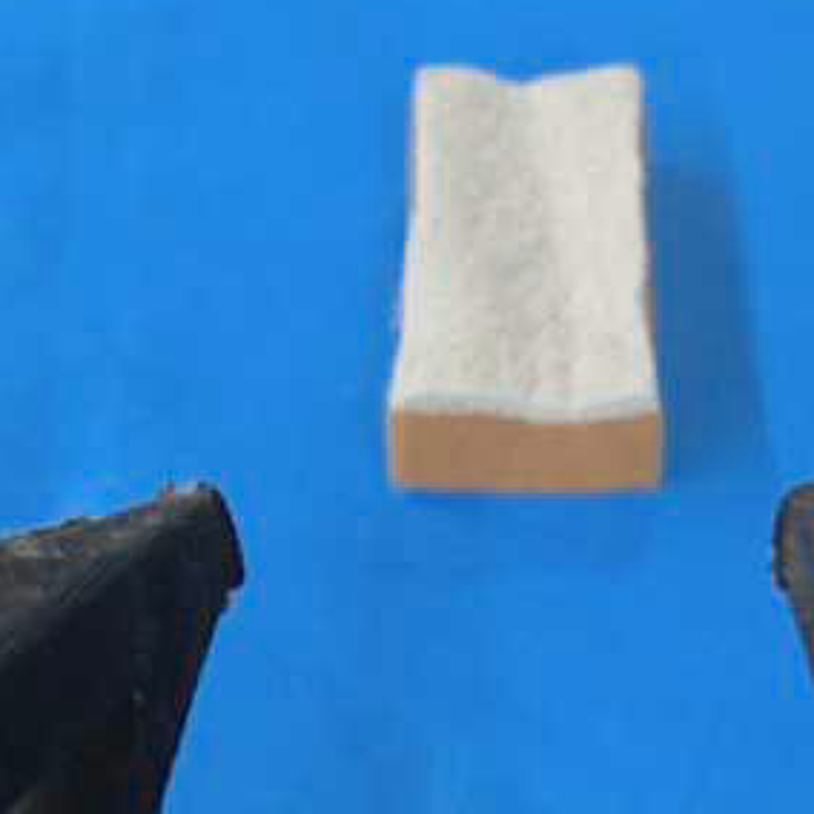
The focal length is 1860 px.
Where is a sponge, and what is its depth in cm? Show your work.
Position in the image: (528, 279)
Endpoints: (402, 279), (649, 279)
Span in pixels = 649 − 402 = 247 px
True span ≈ 5.3 cm
Distance = focal length × true span / span in pixels = 1860 × 5.3 / 247 = 39.9 cm
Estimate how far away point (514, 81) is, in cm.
48.8
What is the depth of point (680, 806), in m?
0.355
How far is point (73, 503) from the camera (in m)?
0.407
